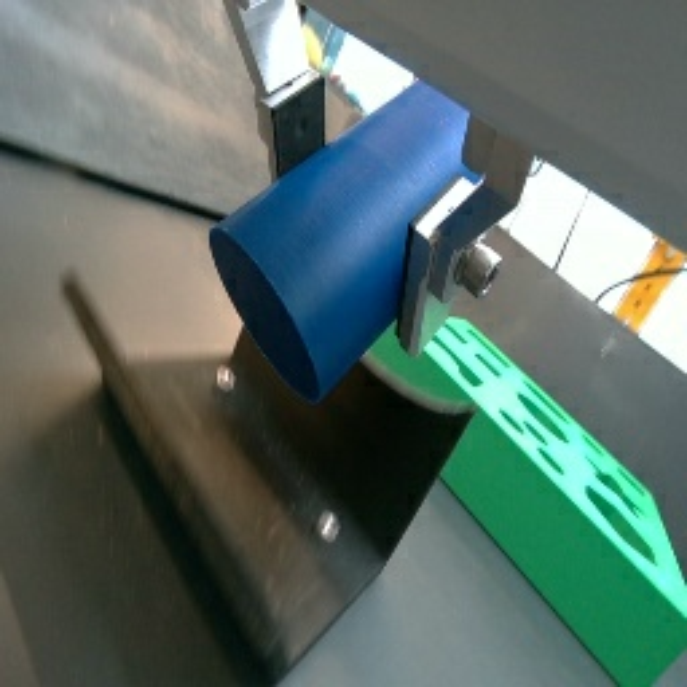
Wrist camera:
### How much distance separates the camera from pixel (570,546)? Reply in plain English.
Looking through the camera, pixel (570,546) is about 255 millimeters away.

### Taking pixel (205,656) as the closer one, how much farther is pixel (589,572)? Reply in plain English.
Seen from the camera, pixel (589,572) lies further off than pixel (205,656) by about 124 millimeters.

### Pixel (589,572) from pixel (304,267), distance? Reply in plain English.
The segment joining pixel (589,572) and pixel (304,267) has a length of 245 millimeters.

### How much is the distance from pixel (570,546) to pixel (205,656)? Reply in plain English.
The direct distance between pixel (570,546) and pixel (205,656) works out to 225 millimeters.

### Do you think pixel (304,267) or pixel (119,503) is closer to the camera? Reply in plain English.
Of pixel (304,267) and pixel (119,503), the lower depth value goes to pixel (304,267).

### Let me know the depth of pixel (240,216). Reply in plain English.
From where the picture was taken, pixel (240,216) is about 115 millimeters away.

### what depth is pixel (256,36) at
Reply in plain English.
The z-distance from the camera to pixel (256,36) is 121 millimeters.

